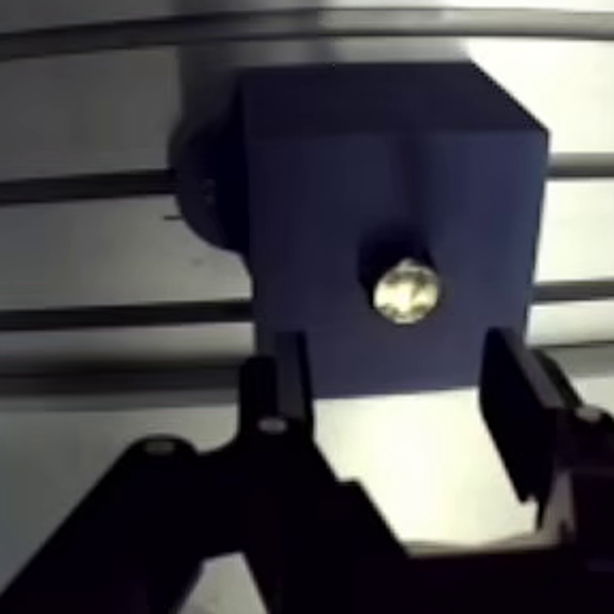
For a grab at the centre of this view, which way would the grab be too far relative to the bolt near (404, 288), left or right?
Left.
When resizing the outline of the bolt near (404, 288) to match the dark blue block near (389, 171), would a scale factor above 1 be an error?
No.
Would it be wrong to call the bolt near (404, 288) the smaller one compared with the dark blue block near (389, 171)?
No.
